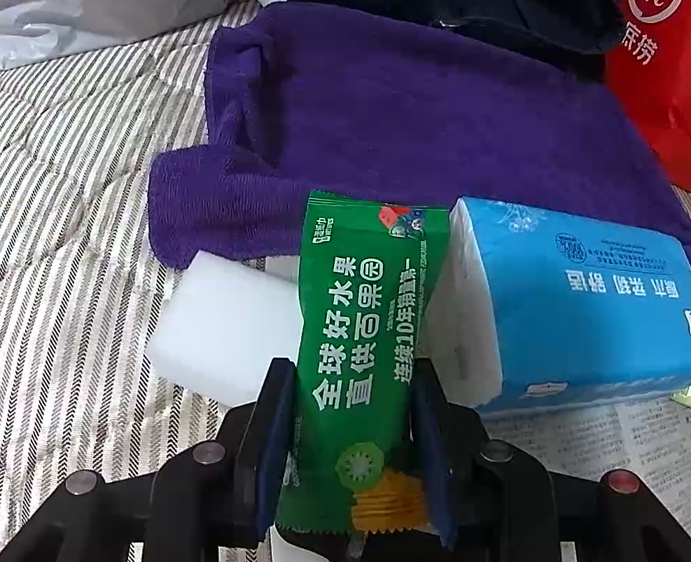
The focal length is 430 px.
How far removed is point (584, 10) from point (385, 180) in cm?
28.3

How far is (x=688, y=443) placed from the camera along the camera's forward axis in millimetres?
191

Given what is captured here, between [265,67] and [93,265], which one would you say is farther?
[265,67]

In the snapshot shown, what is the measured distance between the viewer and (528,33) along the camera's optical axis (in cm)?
29.9

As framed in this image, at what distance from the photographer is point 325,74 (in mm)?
292

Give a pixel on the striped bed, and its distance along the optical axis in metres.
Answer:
[7, 265], 0.176 metres

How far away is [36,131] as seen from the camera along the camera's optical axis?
22.5 cm

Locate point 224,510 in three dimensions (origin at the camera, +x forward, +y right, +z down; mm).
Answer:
(69, -22, 42)

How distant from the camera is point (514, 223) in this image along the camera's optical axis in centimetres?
17.0

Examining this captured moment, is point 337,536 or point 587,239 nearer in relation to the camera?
point 337,536

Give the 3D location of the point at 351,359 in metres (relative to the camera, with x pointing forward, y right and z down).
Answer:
(0.108, 0.002, 0.020)

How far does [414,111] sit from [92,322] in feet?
0.808

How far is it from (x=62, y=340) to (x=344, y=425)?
142mm

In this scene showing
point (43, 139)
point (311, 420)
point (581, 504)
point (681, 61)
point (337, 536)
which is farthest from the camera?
point (681, 61)

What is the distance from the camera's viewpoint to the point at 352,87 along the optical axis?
0.289m

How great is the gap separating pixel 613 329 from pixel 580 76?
302mm

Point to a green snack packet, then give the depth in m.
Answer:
(367, 343), 0.109 m

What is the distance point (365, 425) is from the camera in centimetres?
10.5

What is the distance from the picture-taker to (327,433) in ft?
0.346
